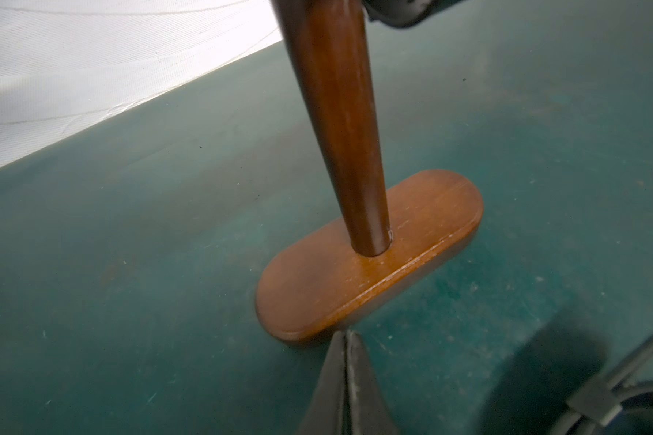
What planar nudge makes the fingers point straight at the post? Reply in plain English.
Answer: 0.5 centimetres to the left and 9.6 centimetres up.
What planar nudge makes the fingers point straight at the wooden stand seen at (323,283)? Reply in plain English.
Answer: 1.1 centimetres to the left and 0.8 centimetres up.
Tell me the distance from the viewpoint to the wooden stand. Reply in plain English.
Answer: 11.3 centimetres or so.
